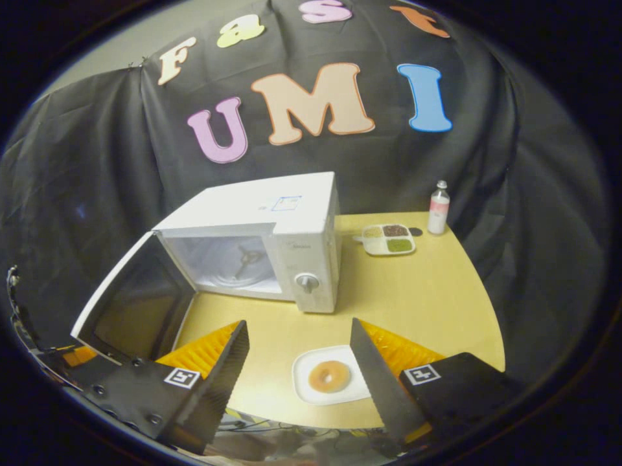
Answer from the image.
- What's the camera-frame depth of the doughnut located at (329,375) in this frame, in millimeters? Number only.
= 277
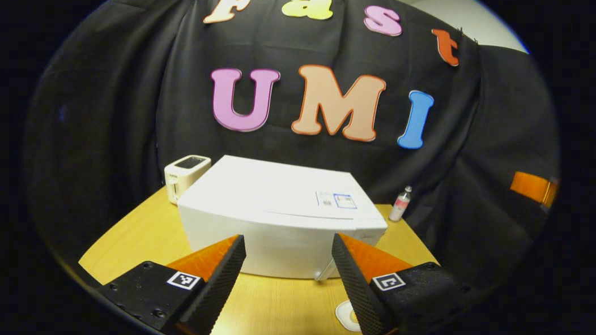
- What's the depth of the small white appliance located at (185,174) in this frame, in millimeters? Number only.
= 527
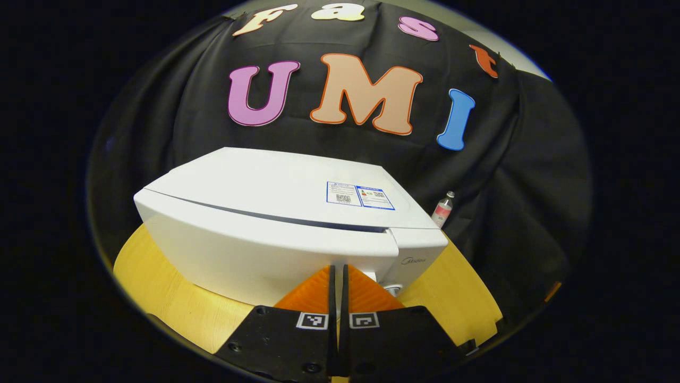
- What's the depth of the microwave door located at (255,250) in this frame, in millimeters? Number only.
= 125
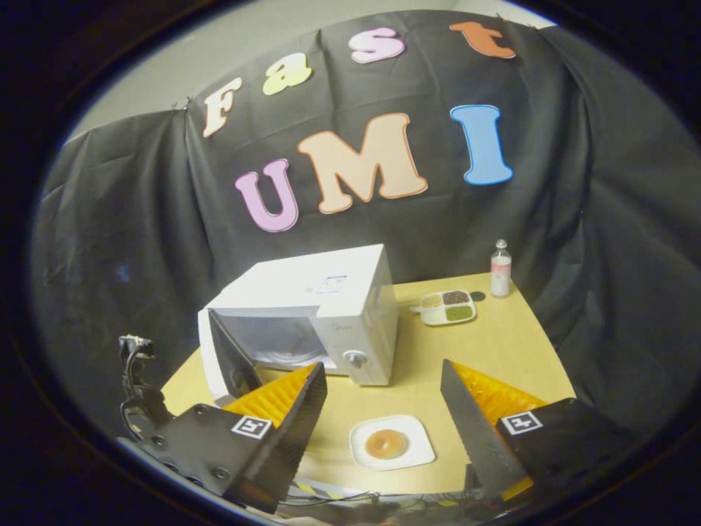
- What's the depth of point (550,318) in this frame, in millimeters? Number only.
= 697
